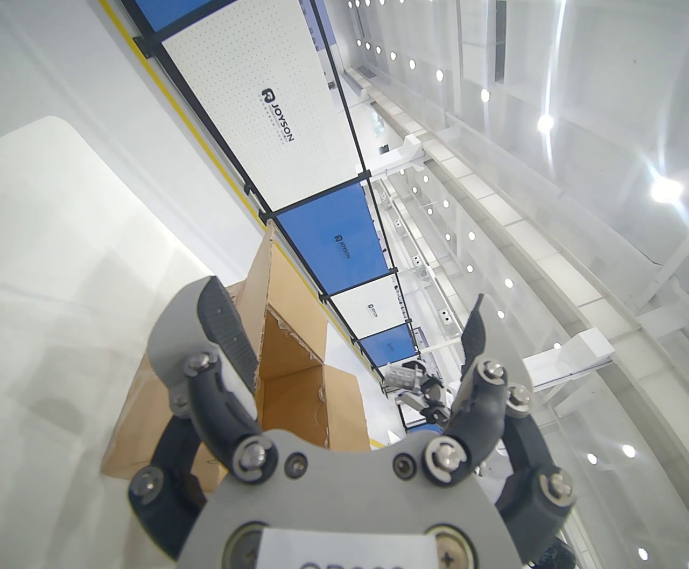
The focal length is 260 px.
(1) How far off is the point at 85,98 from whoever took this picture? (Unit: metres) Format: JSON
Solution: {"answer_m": 1.067}
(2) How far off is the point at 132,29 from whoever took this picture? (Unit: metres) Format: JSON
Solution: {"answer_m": 1.485}
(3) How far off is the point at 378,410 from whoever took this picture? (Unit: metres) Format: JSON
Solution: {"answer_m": 4.622}
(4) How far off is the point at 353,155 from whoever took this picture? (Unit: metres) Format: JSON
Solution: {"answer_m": 2.352}
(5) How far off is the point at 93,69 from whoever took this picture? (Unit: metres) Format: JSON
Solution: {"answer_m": 1.144}
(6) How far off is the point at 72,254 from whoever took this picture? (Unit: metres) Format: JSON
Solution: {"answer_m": 0.315}
